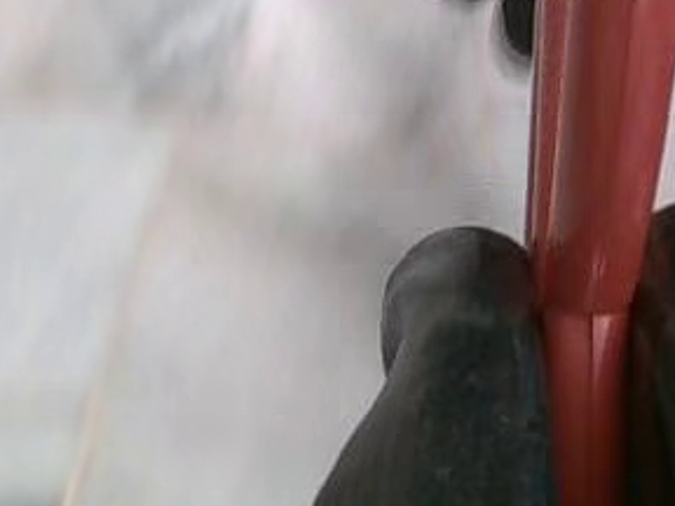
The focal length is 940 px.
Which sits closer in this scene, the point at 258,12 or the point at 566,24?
the point at 566,24

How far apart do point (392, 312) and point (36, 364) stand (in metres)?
0.67

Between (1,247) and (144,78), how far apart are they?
0.568 ft

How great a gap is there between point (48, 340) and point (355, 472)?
68.7 cm

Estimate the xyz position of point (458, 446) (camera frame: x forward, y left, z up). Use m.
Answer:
(0.060, -0.008, -0.012)

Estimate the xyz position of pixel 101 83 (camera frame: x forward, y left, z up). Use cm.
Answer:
(78.9, 18.5, 13.7)

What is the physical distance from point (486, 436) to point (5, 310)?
2.309 feet

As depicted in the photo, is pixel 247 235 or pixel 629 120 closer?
pixel 629 120

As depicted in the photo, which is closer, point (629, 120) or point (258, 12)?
point (629, 120)

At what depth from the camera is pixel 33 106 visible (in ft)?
2.55

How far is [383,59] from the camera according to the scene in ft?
2.70

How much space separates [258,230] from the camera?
2.509 ft

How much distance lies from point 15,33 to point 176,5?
0.418ft

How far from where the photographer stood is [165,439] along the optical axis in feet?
2.33

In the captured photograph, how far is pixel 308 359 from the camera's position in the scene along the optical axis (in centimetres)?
73.5

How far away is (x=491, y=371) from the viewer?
67 millimetres

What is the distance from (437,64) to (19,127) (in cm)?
34.2

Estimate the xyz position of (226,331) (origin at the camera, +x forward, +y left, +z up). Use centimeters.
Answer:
(73.6, 8.1, -5.8)

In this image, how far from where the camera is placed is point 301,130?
79.6cm

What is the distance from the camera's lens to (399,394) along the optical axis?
0.07 metres

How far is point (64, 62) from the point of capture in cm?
79.3
